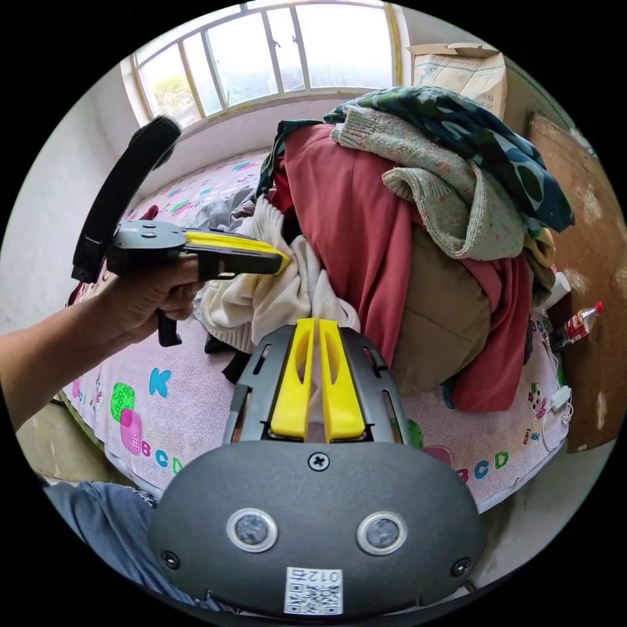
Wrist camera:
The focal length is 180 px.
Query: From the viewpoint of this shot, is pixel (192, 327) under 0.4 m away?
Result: Nope.
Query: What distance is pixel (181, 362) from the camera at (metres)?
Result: Approximately 0.472 m.
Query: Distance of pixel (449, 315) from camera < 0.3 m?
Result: Yep.
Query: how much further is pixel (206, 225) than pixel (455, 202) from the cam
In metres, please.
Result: Approximately 0.604 m.
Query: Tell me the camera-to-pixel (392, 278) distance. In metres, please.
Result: Approximately 0.211 m.
